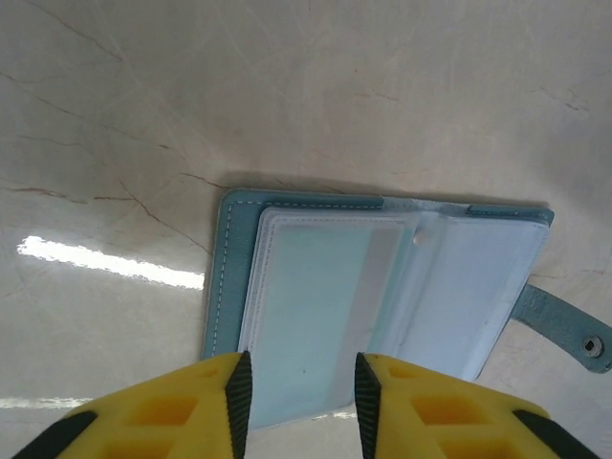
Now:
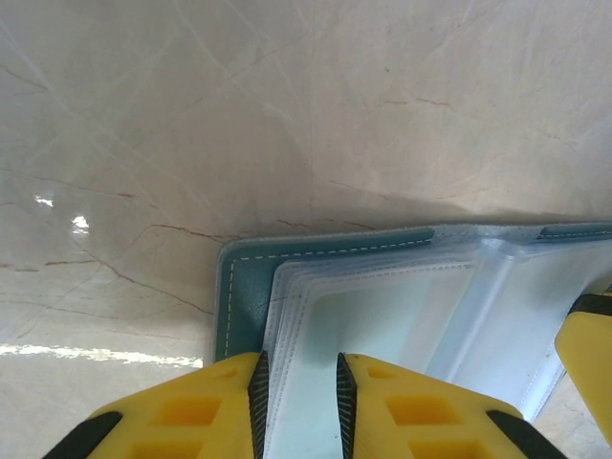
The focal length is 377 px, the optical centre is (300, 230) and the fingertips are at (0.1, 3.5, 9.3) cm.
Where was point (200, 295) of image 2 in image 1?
[207, 238]
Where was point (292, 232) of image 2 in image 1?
[281, 188]
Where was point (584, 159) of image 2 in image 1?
[497, 152]
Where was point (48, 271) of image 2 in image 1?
[95, 204]
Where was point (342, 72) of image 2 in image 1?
[326, 69]
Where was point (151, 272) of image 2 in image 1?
[173, 213]
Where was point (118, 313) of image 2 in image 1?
[142, 247]
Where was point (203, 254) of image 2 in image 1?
[214, 202]
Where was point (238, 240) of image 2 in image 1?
[239, 189]
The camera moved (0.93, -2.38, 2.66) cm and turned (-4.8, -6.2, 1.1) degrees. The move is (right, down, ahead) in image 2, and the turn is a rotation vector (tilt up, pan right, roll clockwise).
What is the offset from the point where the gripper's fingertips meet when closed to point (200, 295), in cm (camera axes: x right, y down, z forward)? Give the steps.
Same point in image 1: (207, 238)
Lens distortion: small
Without the rotation = (207, 238) rotated by (4.8, 6.2, -1.1) degrees = (249, 208)
Parallax in y = 208 − 295 = -87 px
Pixels from centre = 208 − 230 = -22 px
Depth = (focal length × move down − pixels from centre × move ahead) / parallax = (377 × (-2.38) − (-22) × 2.66) / (-87) = (-897.26 − (-58.52)) / (-87) = -838.74 / (-87) = 9.6 cm
Right of the camera = (x − centre x) × depth / focal length = (200 − 300) × 9.6 / 377 = -2.5 cm
Down from the camera = (y − centre y) × depth / focal length = (295 − 230) × 9.6 / 377 = 1.7 cm
From the fingertips = (right, down, depth) − fingertips = (-2.5, 1.7, 9.6) − (0.1, 3.5, 9.3) = (-2.6, -1.8, 0.3) cm
Between the fingers? maybe
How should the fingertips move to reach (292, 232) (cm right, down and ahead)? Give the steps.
Same point in image 1: (281, 188)
Lens distortion: small
Without the rotation = (281, 188) rotated by (4.8, 6.2, -1.1) degrees = (321, 156)
Parallax in y = 156 − 232 = -76 px
Pixels from centre = 156 − 230 = -74 px
Depth = (focal length × move down − pixels from centre × move ahead) / parallax = (377 × (-2.38) − (-74) × 2.66) / (-76) = (-897.26 − (-196.84)) / (-76) = -700.42 / (-76) = 9.2 cm
Right of the camera = (x − centre x) × depth / focal length = (292 − 300) × 9.2 / 377 = -0.2 cm
Down from the camera = (y − centre y) × depth / focal length = (232 − 230) × 9.2 / 377 = 0.0 cm
From the fingertips = (right, down, depth) − fingertips = (-0.2, 0.0, 9.2) − (0.1, 3.5, 9.3) = (-0.3, -3.5, -0.1) cm
Between the fingers? no
